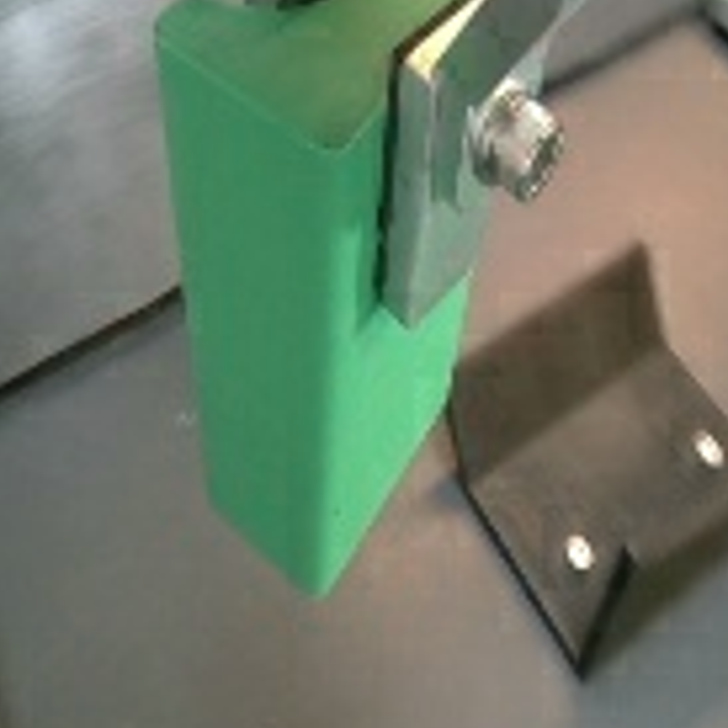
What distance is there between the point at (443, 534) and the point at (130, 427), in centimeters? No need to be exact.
~15 cm
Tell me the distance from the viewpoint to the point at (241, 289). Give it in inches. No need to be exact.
~6 in
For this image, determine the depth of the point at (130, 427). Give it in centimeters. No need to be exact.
~39 cm
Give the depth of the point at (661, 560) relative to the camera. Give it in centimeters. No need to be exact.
~29 cm
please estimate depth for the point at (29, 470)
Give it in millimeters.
~374 mm
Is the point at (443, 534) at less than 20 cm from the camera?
no
